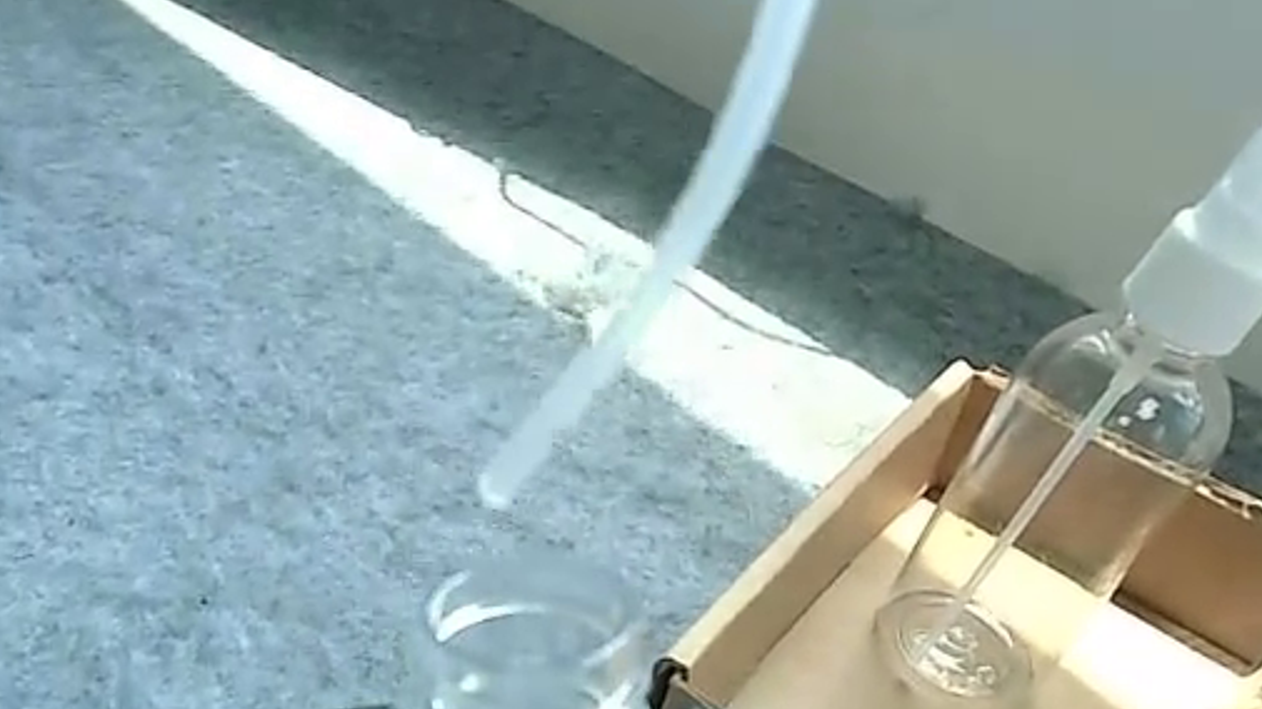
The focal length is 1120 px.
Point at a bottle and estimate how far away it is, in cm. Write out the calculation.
Location: (1110, 420)
Opposite edges: (1047, 335), (1213, 464)
Apparent span = √((1213 - 1047)² + (464 - 335)²) = 210 px
Real span ≈ 3.9 cm
Distance from the camera = focal length × real span / apparent span = 1120 × 3.9 / 210 = 20.8 cm
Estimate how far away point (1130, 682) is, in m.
0.283
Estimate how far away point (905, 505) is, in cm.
31.6
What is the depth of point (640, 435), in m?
0.326
